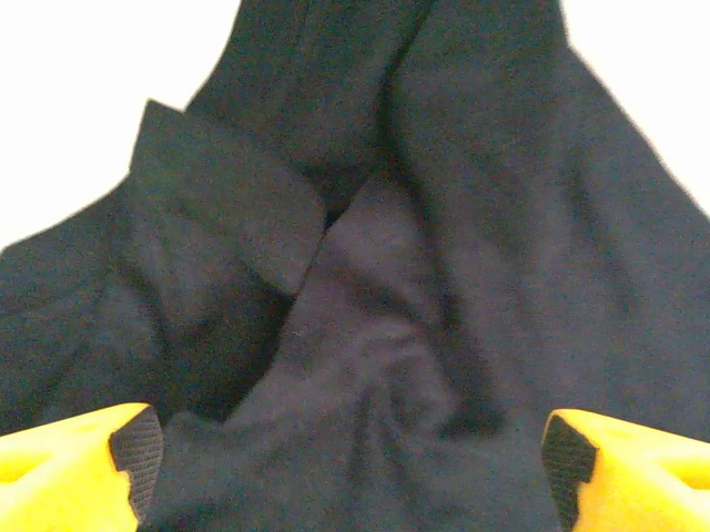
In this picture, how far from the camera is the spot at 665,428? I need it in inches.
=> 7.3 inches.
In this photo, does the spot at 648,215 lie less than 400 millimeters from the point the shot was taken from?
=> Yes.
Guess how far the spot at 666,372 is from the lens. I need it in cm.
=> 18.3 centimeters.
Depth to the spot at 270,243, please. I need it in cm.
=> 15.3 centimeters.
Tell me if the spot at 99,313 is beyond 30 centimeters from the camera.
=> No.
